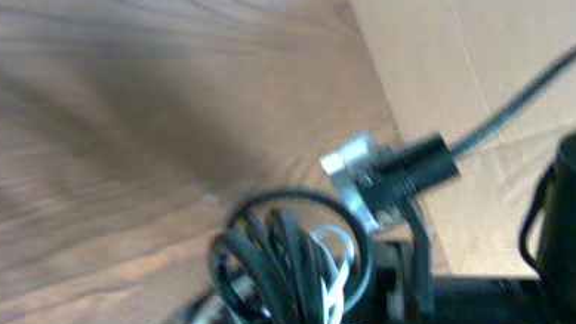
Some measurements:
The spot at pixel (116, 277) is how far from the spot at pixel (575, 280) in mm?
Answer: approx 312 mm
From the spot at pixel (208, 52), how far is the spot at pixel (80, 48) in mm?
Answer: Estimated: 157 mm.
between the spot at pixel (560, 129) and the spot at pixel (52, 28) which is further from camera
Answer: The spot at pixel (560, 129) is further.
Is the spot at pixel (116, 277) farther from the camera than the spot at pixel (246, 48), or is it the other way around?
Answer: That would be the spot at pixel (246, 48).
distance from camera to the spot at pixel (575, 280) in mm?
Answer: About 181 mm.
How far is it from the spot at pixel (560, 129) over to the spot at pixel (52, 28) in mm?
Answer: It's about 740 mm.
